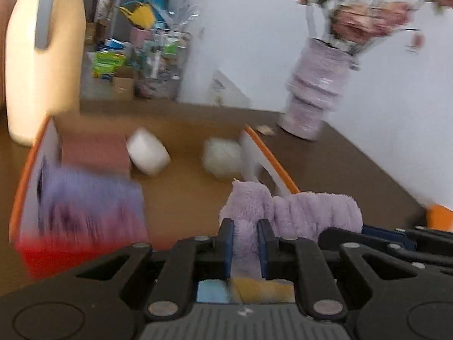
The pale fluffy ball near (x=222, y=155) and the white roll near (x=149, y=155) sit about 0.115 m from each other.
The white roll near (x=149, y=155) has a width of 0.068 m.
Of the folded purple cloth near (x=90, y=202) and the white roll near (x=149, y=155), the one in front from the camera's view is the folded purple cloth.
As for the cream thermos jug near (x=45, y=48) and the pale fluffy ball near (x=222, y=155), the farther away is the pale fluffy ball.
